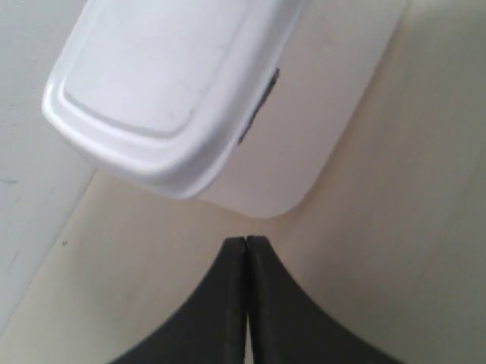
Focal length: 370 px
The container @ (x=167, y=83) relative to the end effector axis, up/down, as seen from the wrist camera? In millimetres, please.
Up: 53mm.
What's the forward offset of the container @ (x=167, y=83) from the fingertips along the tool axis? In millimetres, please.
About 27mm.
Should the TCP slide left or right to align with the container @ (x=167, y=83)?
Left.
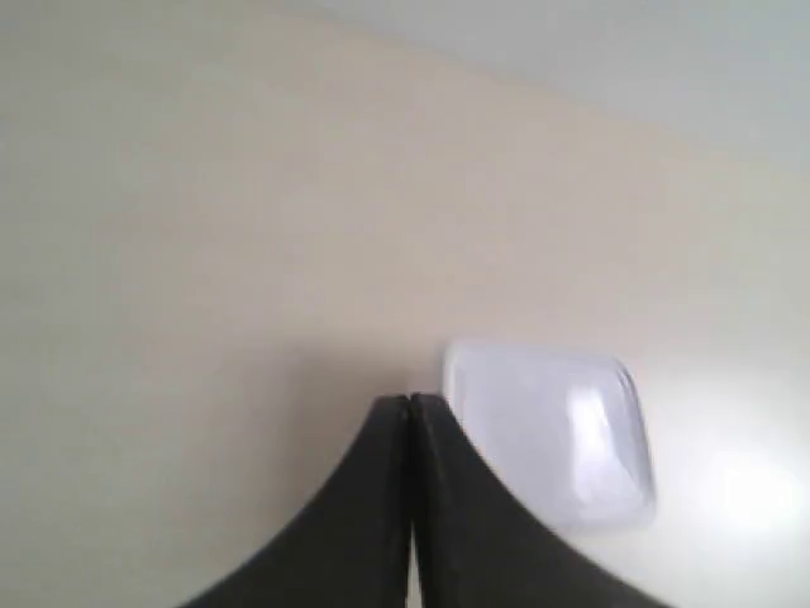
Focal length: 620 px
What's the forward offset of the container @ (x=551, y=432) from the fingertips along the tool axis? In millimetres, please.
About 338mm.
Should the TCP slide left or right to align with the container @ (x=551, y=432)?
Right.
